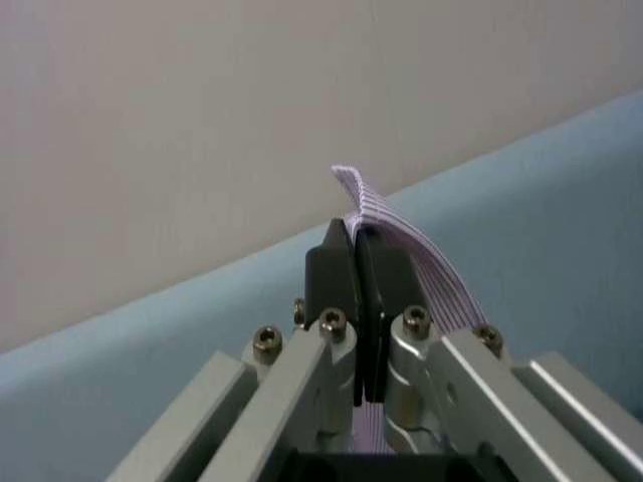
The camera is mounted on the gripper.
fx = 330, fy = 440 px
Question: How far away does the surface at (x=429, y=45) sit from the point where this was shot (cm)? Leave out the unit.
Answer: 59.4

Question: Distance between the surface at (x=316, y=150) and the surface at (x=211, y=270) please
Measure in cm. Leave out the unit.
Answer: 30.8

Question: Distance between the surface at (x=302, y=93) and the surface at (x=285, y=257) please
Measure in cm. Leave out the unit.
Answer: 24.0

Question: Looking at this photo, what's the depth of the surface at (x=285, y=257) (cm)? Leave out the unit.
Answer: 58.6

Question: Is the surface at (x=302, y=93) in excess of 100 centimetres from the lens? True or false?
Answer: False

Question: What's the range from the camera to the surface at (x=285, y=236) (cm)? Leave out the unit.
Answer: 69.1

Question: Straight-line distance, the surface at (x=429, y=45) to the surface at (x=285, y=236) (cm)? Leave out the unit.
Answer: 39.0

